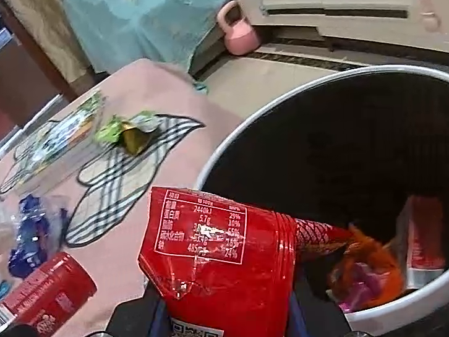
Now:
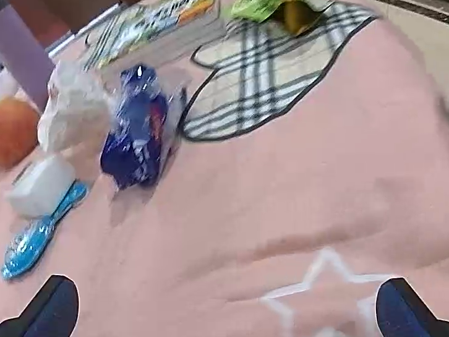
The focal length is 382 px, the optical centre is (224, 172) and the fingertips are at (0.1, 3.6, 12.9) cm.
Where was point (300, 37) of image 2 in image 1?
[140, 155]
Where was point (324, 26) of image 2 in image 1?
[155, 144]
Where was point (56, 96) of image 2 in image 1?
out of view
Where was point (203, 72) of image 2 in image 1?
[81, 189]
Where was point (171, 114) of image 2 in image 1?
[52, 230]
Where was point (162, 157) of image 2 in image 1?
[49, 261]
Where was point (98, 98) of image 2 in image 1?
[8, 221]
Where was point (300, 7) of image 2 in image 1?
[135, 133]
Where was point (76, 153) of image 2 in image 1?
out of view
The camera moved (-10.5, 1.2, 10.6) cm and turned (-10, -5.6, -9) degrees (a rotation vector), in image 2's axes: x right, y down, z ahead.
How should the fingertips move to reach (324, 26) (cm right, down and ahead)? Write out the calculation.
Match in image 1: (155, 144)
Lens distortion: too large to triangulate
Estimated depth ≈ 29.3 cm
Right of the camera ≈ 8.2 cm
Down from the camera ≈ -12.0 cm
From the fingertips = (right, down, depth) − fingertips = (8.2, -12.0, 29.3) − (0.1, 3.6, 12.9) = (8.1, -15.6, 16.4) cm
Is that point where the fingertips would close? no
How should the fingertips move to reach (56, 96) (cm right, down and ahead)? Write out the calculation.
Match in image 1: out of view, so can't triangulate
Estimated depth ≈ 31.5 cm
Right of the camera ≈ -15.1 cm
Down from the camera ≈ -6.8 cm
From the fingertips = (right, down, depth) − fingertips = (-15.1, -6.8, 31.5) − (0.1, 3.6, 12.9) = (-15.2, -10.4, 18.6) cm
Is that point where the fingertips would close? no
